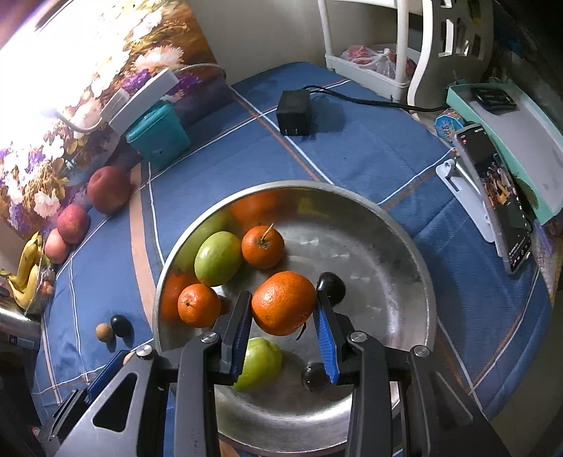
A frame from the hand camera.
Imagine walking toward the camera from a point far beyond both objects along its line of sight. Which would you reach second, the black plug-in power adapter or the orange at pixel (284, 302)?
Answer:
the orange
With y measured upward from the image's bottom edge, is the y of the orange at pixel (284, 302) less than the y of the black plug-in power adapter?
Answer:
yes
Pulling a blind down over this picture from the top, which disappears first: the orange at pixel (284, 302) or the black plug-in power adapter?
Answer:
the black plug-in power adapter
